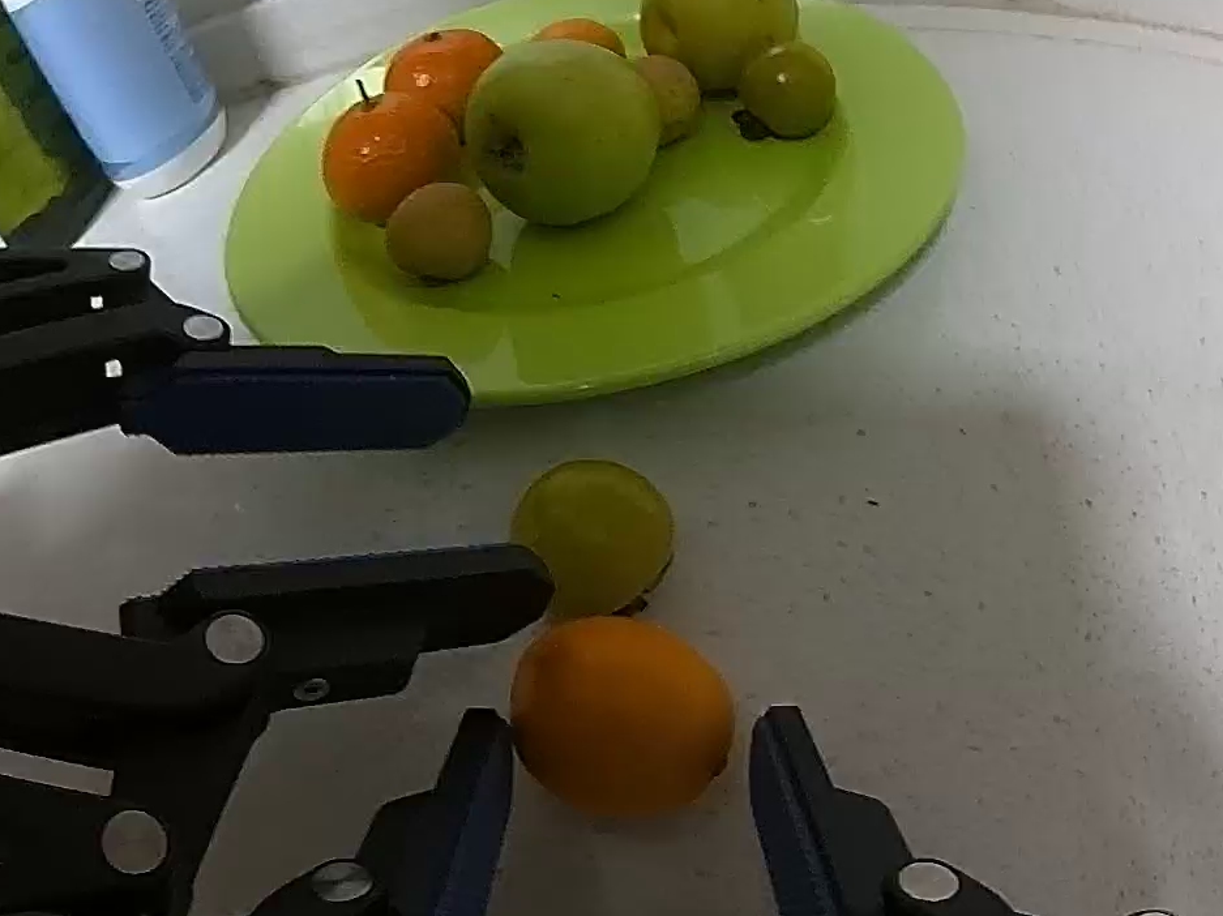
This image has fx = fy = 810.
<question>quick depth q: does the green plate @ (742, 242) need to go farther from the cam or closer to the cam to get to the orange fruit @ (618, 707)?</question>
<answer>Closer</answer>
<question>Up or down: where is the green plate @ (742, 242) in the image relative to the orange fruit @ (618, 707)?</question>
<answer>Up</answer>
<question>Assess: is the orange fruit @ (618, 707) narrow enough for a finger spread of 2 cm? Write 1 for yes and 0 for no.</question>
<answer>0</answer>
